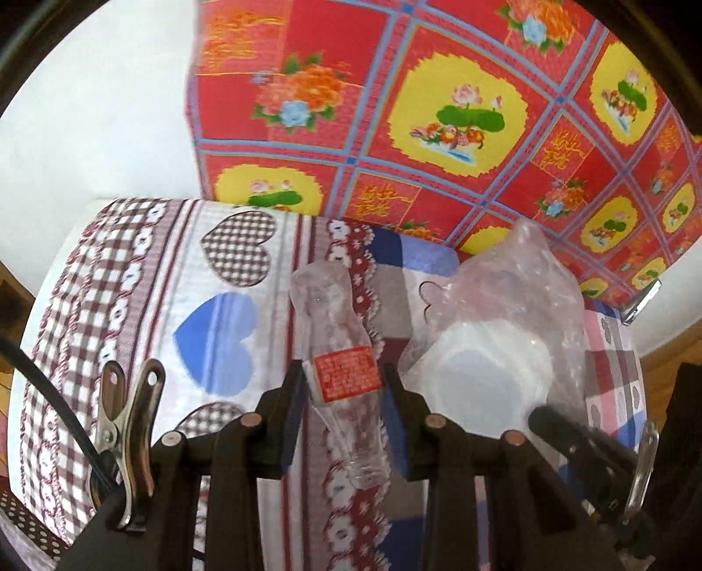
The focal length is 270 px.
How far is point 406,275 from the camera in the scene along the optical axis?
267 millimetres

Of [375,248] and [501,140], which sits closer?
[501,140]

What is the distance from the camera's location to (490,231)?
0.282 metres

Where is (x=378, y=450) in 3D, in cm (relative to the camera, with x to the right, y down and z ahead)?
(1.7, 6.6, 10.4)

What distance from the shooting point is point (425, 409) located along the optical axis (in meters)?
0.087

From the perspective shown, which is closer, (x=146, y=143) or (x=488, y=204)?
(x=146, y=143)

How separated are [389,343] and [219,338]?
143mm

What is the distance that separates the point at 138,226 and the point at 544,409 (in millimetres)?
383

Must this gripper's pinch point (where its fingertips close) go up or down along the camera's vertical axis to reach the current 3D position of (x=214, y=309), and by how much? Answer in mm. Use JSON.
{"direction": "up", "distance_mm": 27}

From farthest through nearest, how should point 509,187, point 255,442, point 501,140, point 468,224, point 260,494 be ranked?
point 468,224
point 509,187
point 501,140
point 260,494
point 255,442

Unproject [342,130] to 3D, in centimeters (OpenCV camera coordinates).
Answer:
(0.2, -13.9, 18.9)

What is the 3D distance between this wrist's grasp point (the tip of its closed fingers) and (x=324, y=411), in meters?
0.026

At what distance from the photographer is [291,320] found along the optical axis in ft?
0.719

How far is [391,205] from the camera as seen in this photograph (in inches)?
10.52

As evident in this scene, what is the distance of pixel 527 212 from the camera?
24.3 cm

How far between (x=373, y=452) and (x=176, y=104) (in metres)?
0.288

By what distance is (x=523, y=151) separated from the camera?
0.579ft

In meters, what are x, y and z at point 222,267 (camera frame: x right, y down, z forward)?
(-0.106, -0.030, 0.226)

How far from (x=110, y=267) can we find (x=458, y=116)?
346 millimetres

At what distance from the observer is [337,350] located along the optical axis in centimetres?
11.2

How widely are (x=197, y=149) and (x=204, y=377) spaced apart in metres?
0.203

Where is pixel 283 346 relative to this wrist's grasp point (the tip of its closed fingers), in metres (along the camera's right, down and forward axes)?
(-0.044, 0.002, 0.077)

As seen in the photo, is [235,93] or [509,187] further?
[509,187]

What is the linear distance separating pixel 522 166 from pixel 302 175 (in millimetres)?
218

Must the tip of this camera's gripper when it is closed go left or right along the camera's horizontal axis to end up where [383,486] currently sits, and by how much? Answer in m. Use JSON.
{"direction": "right", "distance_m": 0.034}

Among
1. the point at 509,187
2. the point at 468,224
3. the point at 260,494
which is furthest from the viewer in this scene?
the point at 468,224

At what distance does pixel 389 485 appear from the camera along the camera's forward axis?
0.171 m
